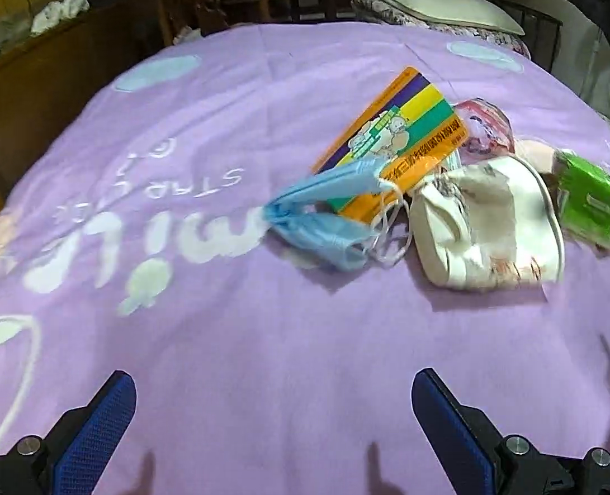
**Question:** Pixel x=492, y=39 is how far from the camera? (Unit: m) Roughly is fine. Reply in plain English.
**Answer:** Roughly 1.14 meters from the viewpoint.

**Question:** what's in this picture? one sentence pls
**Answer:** A gripper's two fingers reach over a purple printed sheet with a small pile of used items on it, including a blue face mask, a colorful box, a crushed white cup and a green packet.

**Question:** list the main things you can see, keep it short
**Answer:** face mask, orange and purple box, crumpled paper cup, green packet, pink wrapper, purple sheet, gripper fingers

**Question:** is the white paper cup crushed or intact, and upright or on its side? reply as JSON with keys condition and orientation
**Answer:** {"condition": "crushed", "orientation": "on its side"}

